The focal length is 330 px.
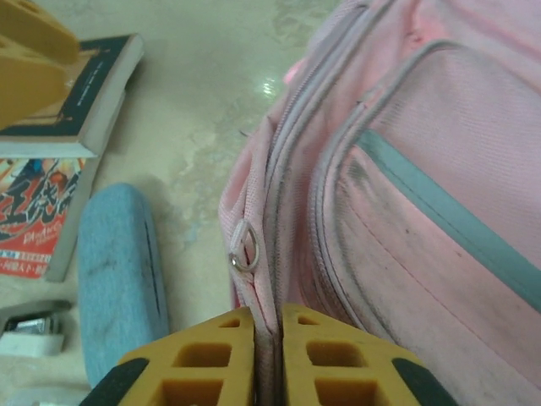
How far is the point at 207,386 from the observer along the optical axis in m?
0.060

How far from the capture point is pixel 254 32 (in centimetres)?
34.1

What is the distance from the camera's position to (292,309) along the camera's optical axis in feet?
0.284

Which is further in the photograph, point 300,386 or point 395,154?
point 395,154

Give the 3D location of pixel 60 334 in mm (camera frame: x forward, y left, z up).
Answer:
(261, 169, -106)

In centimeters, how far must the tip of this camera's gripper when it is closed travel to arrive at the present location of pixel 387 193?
10.1

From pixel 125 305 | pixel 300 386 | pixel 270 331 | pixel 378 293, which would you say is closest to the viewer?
pixel 300 386

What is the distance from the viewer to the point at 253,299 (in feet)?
0.271

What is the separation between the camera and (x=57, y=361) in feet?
0.851

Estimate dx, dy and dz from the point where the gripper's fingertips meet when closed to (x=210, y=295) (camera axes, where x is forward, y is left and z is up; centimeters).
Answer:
(15.8, 4.8, -3.6)

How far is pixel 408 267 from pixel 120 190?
22.3cm

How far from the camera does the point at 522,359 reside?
14.8 centimetres

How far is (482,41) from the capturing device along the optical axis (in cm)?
19.0

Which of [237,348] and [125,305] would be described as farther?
[125,305]

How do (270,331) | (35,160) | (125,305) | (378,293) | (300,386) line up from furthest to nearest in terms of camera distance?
1. (35,160)
2. (125,305)
3. (378,293)
4. (270,331)
5. (300,386)

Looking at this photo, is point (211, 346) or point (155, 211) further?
point (155, 211)

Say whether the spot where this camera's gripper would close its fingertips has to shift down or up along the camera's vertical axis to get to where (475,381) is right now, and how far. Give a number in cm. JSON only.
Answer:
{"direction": "down", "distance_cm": 4.4}

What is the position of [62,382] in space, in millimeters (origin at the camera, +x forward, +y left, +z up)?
(252, 161, -139)

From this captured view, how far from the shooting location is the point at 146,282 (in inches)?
9.37

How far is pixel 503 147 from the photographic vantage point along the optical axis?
16.8 centimetres

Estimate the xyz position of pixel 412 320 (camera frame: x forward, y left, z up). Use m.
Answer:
(0.151, -0.065, -0.054)

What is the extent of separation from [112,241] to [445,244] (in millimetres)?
223

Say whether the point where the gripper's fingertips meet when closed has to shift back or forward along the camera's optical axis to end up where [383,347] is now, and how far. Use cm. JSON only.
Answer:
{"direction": "back", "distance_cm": 2.5}

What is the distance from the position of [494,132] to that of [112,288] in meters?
0.258

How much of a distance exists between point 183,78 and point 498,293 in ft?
1.055

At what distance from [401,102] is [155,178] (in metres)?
0.220

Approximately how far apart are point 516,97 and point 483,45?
0.039m
